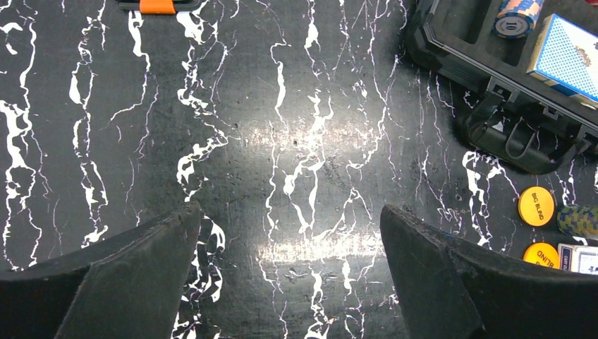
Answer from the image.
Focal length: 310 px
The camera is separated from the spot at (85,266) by 3 in.
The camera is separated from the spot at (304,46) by 13 in.
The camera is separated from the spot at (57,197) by 11 in.
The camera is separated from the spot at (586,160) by 15 in.
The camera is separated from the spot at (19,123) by 11 in.
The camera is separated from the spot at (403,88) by 14 in.
